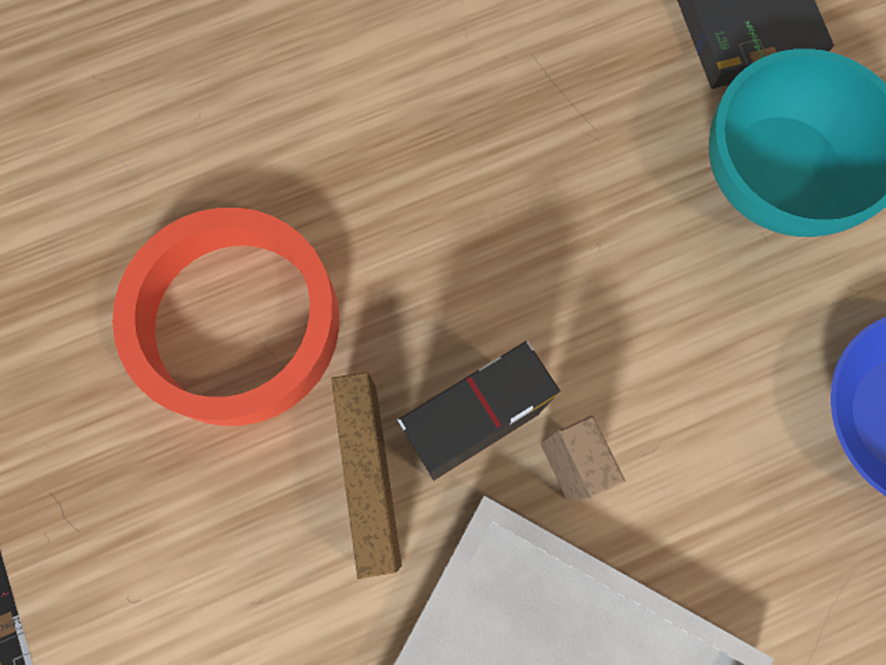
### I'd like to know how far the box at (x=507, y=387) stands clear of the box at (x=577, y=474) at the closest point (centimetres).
1.1 cm.

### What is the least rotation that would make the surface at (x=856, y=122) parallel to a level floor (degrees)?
62°.

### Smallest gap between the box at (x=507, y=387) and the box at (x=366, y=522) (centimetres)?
1.1 cm.

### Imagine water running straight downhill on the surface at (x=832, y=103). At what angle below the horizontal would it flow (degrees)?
61°.

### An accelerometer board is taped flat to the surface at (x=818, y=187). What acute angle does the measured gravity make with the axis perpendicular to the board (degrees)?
0°.

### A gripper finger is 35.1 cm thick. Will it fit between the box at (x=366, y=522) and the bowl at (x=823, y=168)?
No.

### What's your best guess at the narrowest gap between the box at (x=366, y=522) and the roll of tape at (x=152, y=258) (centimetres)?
1.2 cm.

